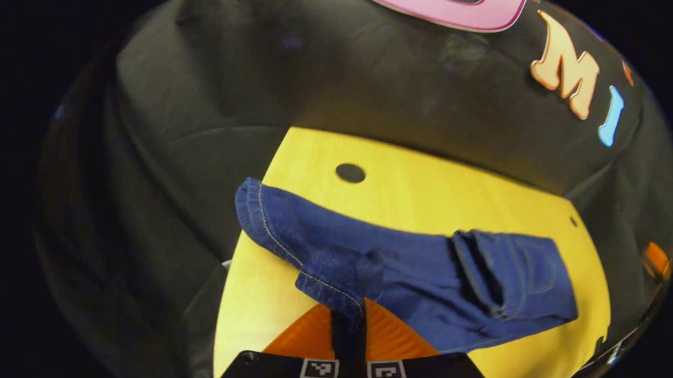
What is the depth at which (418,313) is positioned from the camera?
174 mm

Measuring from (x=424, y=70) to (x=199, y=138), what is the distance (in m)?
0.462

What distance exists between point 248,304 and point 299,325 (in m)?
0.119

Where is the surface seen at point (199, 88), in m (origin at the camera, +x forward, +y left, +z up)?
(0.326, 0.268, 0.232)

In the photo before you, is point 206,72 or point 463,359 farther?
point 206,72

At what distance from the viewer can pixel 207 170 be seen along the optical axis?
467 millimetres

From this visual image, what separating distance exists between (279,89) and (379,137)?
0.719 ft

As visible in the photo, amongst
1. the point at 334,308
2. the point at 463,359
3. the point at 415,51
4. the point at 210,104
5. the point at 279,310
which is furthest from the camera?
the point at 210,104

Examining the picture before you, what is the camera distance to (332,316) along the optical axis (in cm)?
10.9

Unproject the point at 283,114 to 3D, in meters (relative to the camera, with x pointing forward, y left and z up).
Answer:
(0.393, 0.103, 0.164)

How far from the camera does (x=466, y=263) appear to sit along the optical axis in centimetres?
21.1

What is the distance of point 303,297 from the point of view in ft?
0.645

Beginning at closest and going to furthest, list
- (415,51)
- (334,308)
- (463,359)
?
1. (463,359)
2. (334,308)
3. (415,51)

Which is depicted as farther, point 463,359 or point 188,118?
point 188,118

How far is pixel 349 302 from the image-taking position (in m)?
0.124

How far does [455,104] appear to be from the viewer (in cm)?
32.6

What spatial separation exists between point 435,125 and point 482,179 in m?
0.195

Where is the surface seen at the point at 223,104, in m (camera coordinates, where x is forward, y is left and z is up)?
(0.364, 0.222, 0.195)

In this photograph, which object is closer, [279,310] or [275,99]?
[279,310]

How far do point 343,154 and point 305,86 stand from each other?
157mm

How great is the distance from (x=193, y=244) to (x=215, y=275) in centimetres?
16.8

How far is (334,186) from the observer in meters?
0.338

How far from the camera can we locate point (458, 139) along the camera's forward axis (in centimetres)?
39.0
